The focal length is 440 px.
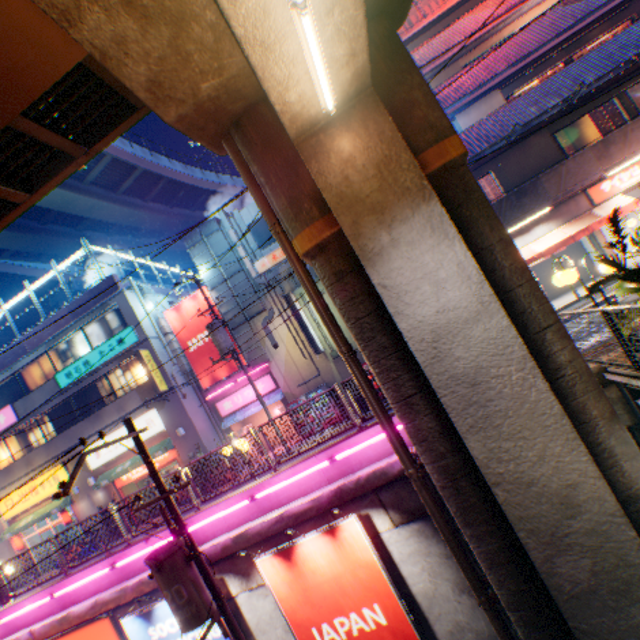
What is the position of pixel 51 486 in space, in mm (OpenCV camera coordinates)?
(-15881, 9872, 23705)

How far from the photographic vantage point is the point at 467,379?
7.12 metres

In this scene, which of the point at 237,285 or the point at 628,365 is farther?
the point at 237,285

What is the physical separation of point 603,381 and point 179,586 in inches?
368

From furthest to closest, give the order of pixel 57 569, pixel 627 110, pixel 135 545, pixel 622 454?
1. pixel 57 569
2. pixel 627 110
3. pixel 135 545
4. pixel 622 454

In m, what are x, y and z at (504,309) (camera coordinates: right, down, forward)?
(2.97, -0.12, 7.43)

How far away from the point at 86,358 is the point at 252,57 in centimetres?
2236

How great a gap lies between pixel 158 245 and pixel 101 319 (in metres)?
26.5

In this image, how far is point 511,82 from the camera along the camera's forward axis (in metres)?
22.2

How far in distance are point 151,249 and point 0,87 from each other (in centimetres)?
4422

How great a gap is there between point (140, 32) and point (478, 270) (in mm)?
5520

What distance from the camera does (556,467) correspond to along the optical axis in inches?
270

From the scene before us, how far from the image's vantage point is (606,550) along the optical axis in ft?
22.1

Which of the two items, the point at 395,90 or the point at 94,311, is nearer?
the point at 395,90

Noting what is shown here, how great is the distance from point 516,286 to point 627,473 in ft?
11.1

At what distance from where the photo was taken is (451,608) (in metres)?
9.62

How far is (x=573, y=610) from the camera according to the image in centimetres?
675

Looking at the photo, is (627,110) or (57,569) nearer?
(627,110)

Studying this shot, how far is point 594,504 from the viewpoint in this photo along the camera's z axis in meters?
6.77

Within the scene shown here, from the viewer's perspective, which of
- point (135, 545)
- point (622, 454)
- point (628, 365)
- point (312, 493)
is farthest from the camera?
point (135, 545)

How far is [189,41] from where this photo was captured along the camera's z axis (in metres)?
5.45

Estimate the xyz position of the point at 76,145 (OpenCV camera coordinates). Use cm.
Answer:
(-509, -360, 901)

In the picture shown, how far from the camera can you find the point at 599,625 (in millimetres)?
6694
